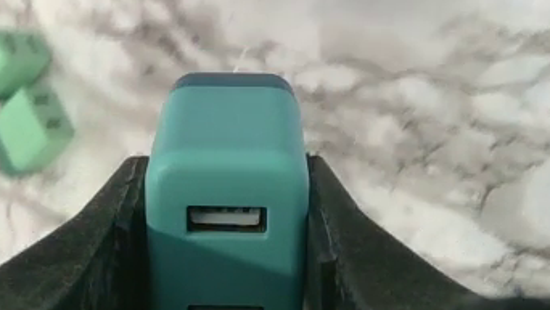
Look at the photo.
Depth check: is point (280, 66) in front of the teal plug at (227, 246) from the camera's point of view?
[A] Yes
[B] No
B
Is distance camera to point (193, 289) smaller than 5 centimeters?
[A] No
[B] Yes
A
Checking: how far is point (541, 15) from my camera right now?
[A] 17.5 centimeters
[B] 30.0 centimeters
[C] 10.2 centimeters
B
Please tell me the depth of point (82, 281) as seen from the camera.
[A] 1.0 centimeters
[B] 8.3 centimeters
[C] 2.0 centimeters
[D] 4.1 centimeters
B
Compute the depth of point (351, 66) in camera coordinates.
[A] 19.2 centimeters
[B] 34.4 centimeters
B
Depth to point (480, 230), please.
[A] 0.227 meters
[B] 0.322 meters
B
